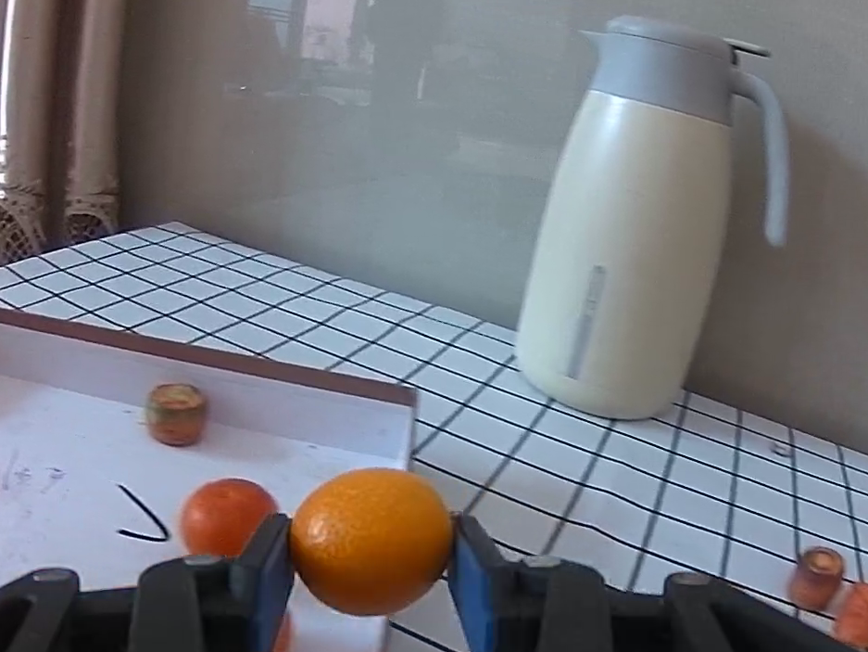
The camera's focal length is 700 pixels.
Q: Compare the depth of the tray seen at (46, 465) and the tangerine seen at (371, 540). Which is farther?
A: It's the tray.
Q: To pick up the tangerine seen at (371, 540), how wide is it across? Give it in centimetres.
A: That'd be about 3.2 cm.
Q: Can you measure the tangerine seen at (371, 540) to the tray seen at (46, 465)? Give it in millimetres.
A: It's about 266 mm.
